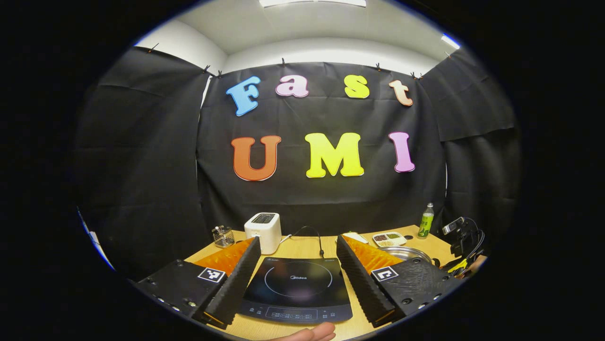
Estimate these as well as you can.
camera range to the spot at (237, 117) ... 86.3 cm.
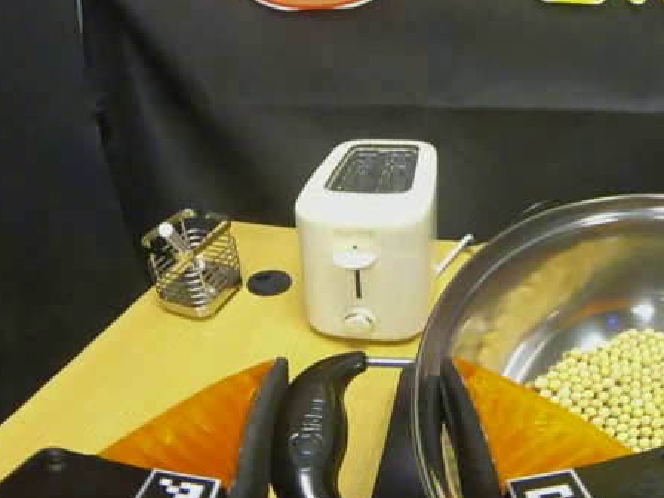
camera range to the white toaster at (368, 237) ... 37.8 cm.
